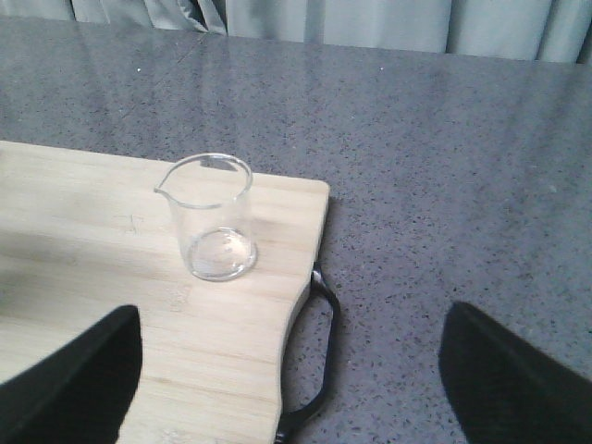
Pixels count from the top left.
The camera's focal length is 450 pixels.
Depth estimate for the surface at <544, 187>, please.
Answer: 37.6 cm
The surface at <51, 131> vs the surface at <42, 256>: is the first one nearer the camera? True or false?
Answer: False
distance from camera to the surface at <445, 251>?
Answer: 31.7 cm
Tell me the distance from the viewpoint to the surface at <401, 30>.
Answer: 58.8 cm
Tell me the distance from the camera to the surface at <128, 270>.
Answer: 27.8 cm
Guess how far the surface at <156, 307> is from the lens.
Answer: 25.6 cm
